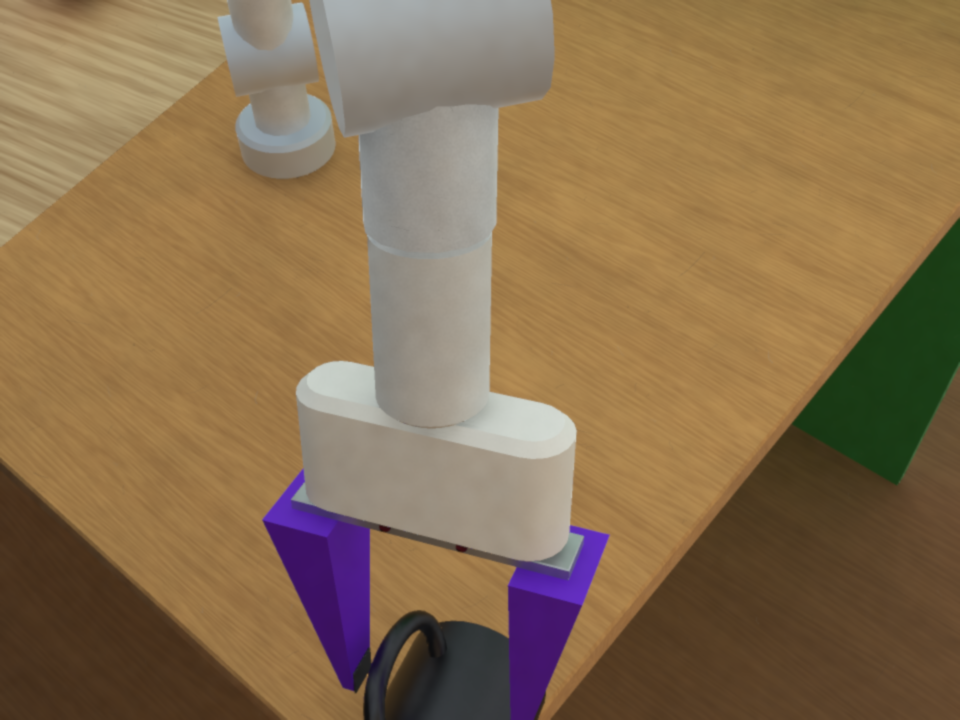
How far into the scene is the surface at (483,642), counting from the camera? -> Approximately 0.557 meters
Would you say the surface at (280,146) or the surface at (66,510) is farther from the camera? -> The surface at (280,146)
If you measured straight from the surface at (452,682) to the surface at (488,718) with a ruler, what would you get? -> Approximately 0.024 meters
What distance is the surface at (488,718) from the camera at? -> Approximately 0.526 meters
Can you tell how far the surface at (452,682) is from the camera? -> Approximately 0.535 meters
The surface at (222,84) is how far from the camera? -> Approximately 0.993 meters
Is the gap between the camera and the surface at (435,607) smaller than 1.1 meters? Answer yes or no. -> Yes
